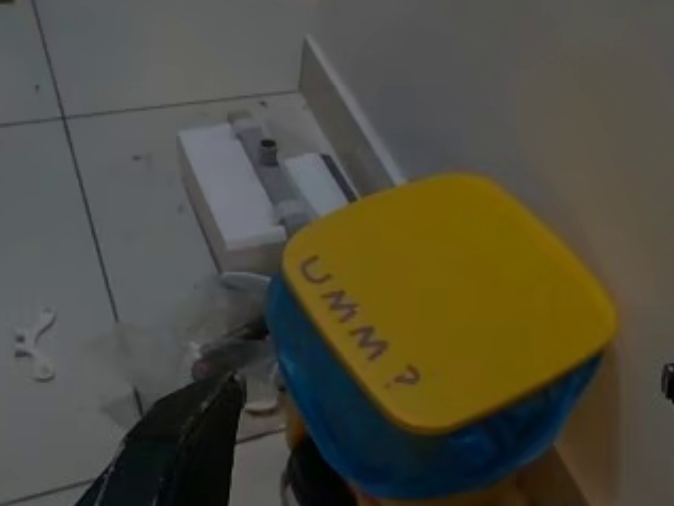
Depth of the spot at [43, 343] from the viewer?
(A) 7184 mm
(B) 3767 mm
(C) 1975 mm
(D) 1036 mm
D
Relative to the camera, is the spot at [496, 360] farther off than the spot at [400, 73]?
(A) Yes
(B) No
B
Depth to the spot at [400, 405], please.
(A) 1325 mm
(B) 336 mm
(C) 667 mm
C
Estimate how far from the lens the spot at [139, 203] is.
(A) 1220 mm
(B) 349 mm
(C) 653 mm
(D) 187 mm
A
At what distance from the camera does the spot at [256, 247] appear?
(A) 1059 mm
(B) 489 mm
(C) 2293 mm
A
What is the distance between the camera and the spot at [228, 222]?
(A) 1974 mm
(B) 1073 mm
B
